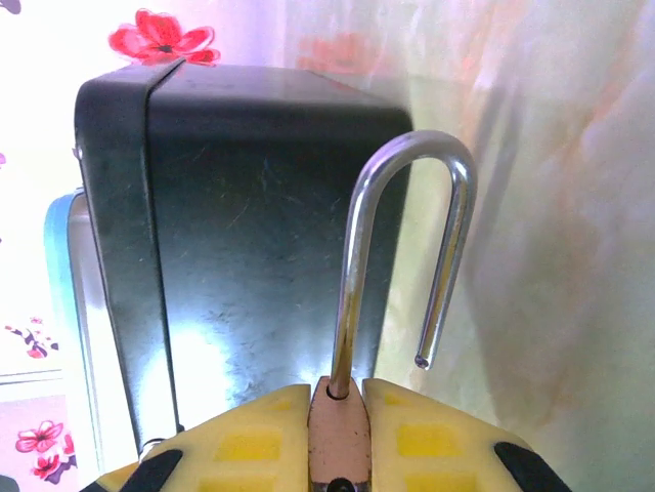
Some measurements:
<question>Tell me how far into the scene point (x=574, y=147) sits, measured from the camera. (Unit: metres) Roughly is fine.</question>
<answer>approx. 0.06 m</answer>
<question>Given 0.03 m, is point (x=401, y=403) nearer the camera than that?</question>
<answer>no</answer>
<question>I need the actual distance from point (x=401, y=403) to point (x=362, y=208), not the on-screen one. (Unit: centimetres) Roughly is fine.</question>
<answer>approx. 4 cm</answer>
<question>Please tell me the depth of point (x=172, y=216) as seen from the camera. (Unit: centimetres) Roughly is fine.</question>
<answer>approx. 10 cm</answer>
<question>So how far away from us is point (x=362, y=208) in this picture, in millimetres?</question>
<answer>approx. 75 mm</answer>
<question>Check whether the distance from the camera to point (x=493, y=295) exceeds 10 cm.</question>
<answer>no</answer>
